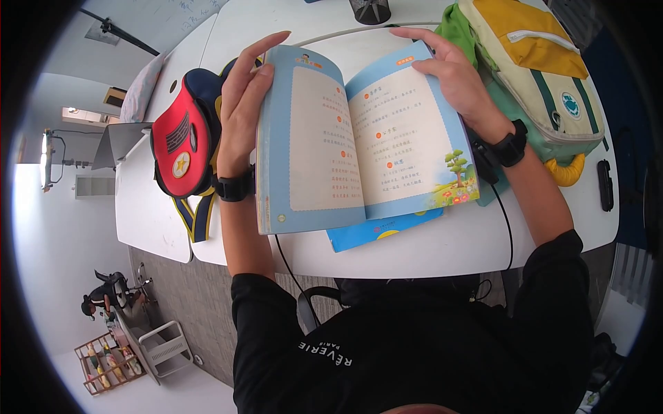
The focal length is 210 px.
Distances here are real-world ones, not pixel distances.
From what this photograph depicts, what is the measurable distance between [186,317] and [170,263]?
70.1 centimetres

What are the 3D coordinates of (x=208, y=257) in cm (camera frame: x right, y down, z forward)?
(-34.2, 13.3, 46.7)

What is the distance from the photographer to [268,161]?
0.187 m

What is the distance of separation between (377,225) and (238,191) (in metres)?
0.201

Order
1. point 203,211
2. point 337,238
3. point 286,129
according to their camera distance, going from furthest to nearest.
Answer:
point 203,211 > point 337,238 > point 286,129

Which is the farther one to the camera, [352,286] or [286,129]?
[352,286]

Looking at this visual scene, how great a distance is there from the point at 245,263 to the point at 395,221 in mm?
240

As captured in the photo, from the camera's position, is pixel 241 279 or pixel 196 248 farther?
pixel 196 248

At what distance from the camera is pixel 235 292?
29.5 cm

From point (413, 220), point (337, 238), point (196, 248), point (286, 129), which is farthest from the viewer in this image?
point (196, 248)

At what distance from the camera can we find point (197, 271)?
163.5 cm

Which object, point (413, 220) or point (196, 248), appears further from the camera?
point (196, 248)

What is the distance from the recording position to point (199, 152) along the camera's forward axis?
1.131 feet

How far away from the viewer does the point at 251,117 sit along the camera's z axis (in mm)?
177

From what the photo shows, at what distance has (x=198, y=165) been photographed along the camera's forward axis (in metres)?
0.353

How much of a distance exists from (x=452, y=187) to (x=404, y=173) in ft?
0.205

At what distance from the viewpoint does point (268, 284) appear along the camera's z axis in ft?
1.087

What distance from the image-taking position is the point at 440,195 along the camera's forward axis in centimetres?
22.9

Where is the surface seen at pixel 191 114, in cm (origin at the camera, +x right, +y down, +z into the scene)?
(-30.1, -18.8, 32.6)

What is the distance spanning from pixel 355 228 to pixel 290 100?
0.203 meters

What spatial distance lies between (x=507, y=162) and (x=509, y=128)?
0.143 feet

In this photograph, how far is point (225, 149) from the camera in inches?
8.04

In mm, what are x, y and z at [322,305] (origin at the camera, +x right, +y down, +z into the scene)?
(-100, 615, 1211)
